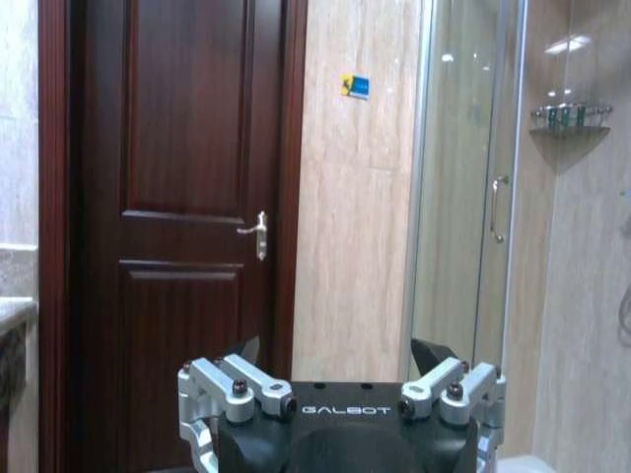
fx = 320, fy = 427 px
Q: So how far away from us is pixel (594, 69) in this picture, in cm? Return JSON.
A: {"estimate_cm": 149.3}
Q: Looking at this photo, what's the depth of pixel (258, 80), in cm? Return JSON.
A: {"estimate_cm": 129.7}
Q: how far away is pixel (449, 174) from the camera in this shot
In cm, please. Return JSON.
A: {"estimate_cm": 127.1}
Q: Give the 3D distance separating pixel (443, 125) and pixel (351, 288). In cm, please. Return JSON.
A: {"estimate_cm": 63.6}
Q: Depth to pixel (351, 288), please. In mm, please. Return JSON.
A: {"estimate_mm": 1366}
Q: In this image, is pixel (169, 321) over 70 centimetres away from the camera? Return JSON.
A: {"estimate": true}
